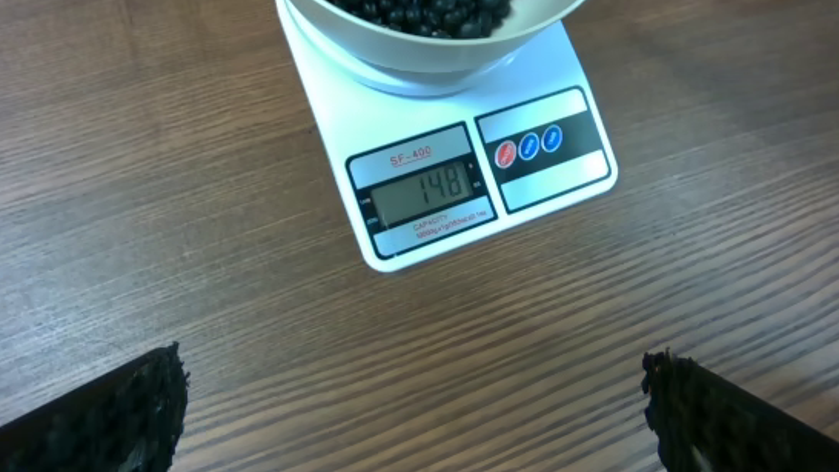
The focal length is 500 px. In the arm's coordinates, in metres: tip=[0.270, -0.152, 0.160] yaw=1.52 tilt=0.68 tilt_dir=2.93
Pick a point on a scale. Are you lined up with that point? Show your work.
Scale: at (552, 169)
Spot straight below the gripper: (381, 335)
Error right in the picture ≈ 0.090 m
Error up in the picture ≈ 0.090 m
Picture right, in the arm's axes = (cos(yaw), sin(yaw)) = (cos(1.52), sin(1.52)) = (0.051, 0.999)
Picture up, in the arm's axes = (-sin(yaw), cos(yaw)) = (-0.999, 0.051)
Move = error right × picture right + error up × picture up = 0.090 × (0.051, 0.999) + 0.090 × (-0.999, 0.051) = (-0.085, 0.094) m
Target = tip + move = (0.270, -0.152) + (-0.085, 0.094) = (0.185, -0.058) m
Distance to move = √((-0.085)² + 0.094²) = 0.127 m
Lined up (within 0.02 m)? 0.127 ≥ 0.02, so no
